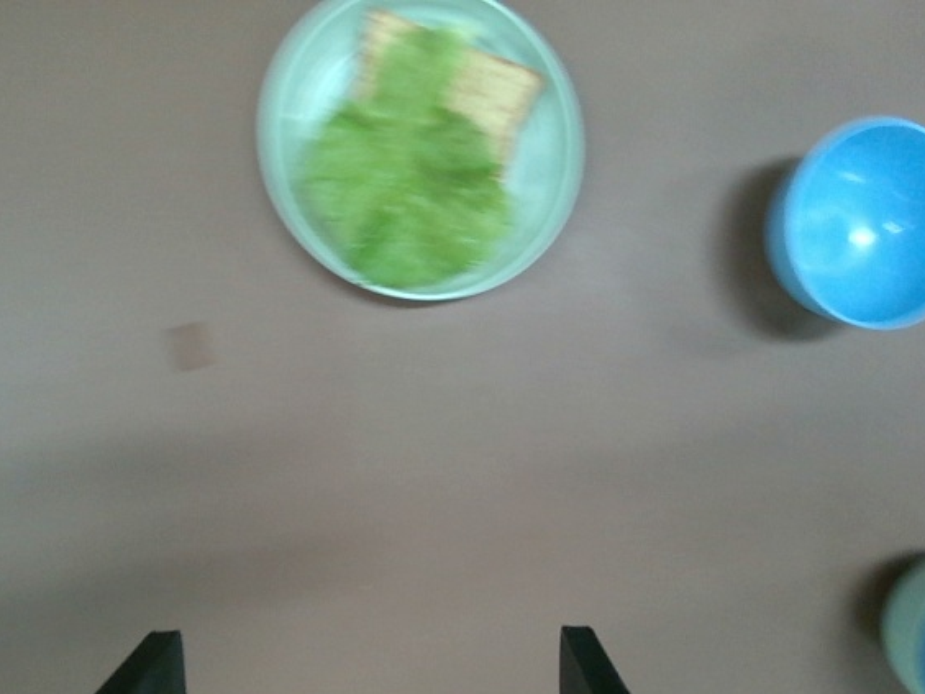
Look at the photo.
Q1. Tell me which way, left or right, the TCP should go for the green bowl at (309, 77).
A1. left

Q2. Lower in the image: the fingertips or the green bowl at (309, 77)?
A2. the fingertips

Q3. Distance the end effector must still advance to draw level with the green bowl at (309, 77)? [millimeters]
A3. 253

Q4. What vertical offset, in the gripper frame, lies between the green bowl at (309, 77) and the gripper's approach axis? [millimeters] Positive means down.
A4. -243

